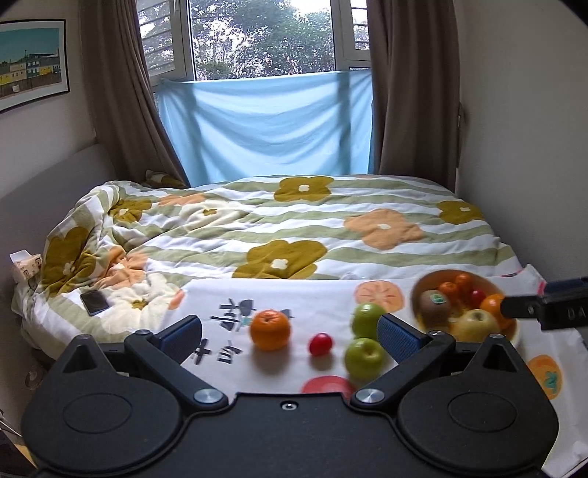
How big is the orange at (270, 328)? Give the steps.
True span: about 5.8 cm
Endpoints: (270, 309), (270, 351)
Apparent span = 351 - 309 = 42 px
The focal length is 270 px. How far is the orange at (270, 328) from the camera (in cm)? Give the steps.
Depth = focal length * true span / apparent span = 270 * 5.8 / 42 = 37.3 cm
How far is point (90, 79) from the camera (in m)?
1.095
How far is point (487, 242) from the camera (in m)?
0.780
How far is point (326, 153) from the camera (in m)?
1.601
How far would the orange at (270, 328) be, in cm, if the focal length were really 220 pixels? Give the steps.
Depth = focal length * true span / apparent span = 220 * 5.8 / 42 = 30.4 cm
